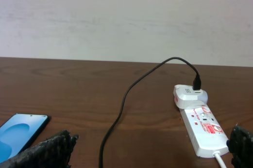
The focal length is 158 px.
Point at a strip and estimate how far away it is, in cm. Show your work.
Position in the image: (202, 125)
Opposite edges: (187, 85), (218, 162)
Span in pixels = sqrt((218 - 187)^2 + (162 - 85)^2) = 83 px
Real span: about 16.6 cm
Depth = focal length * real span / span in pixels = 158 * 16.6 / 83 = 31.6 cm
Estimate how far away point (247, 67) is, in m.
0.642
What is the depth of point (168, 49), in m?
0.600
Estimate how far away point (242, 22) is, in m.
0.561
